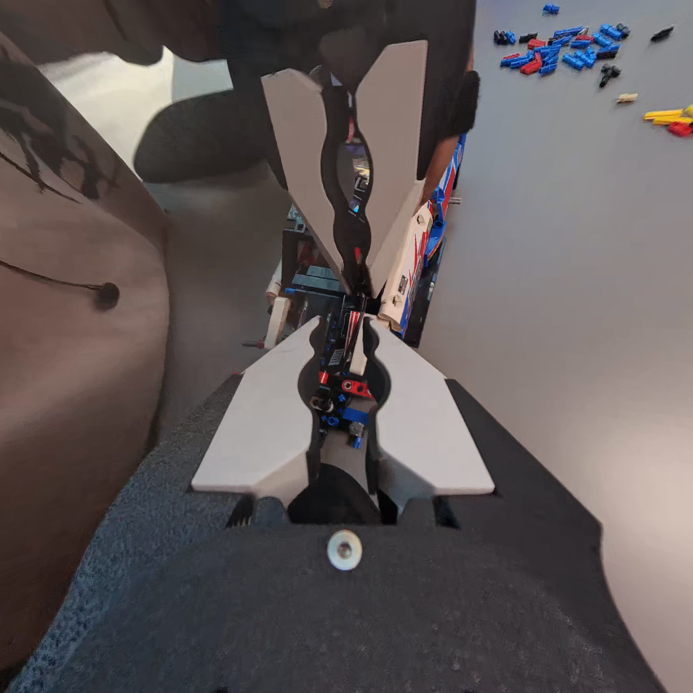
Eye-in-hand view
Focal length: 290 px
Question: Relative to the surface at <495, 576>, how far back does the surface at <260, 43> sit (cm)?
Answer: 6.2cm

